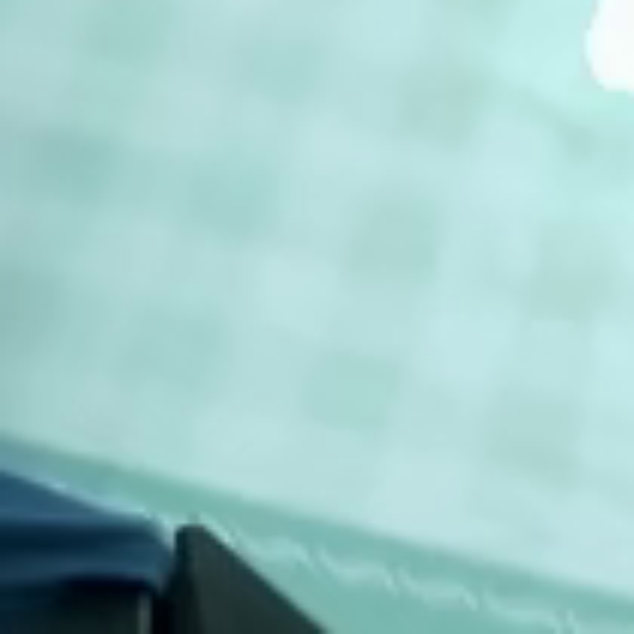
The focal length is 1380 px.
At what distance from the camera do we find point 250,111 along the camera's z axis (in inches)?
26.53

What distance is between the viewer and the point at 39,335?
62.2 centimetres

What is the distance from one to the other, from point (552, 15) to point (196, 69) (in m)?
0.179

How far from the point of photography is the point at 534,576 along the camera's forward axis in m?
0.602

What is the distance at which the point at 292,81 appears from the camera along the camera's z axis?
0.682 m

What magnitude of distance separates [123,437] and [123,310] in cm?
6.1

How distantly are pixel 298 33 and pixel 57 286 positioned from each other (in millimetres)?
180

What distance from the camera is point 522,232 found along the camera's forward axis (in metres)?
0.661

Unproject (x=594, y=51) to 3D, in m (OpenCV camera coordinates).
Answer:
(0.135, -0.131, 0.699)

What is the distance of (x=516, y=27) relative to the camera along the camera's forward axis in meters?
0.701

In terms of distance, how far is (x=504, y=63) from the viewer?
69.3cm

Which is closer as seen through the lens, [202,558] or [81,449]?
[202,558]

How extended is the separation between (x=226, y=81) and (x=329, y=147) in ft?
0.201

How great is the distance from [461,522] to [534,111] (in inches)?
8.16

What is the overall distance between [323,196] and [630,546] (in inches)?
8.19

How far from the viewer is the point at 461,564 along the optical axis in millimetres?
600

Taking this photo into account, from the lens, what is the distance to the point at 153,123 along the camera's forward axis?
666 millimetres

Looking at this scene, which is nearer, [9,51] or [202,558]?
[202,558]

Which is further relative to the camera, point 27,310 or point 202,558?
point 27,310

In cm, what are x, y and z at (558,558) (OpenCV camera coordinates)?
(10.1, 10.3, 60.6)

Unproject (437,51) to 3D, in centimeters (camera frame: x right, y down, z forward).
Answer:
(5.9, -13.1, 69.3)
